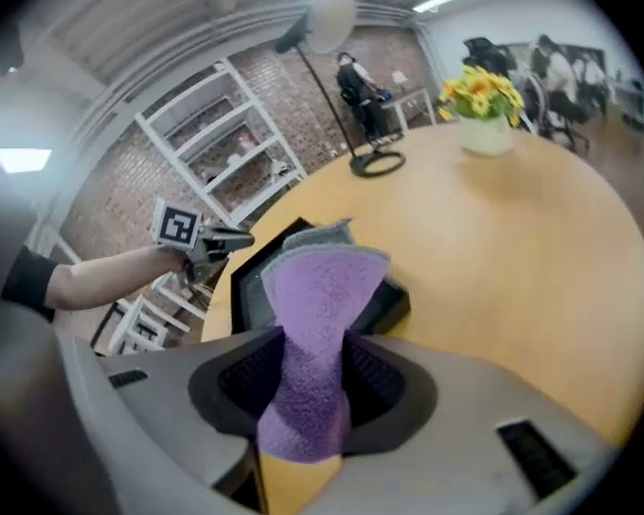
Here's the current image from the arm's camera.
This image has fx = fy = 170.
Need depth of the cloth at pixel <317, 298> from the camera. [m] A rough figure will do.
About 0.09m from the camera.
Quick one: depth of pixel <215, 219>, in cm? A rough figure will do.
About 196cm.
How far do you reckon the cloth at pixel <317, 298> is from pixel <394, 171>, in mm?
Roughly 420mm in a straight line.
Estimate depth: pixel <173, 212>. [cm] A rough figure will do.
20cm.
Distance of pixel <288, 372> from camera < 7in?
Yes
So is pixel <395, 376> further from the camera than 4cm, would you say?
Yes
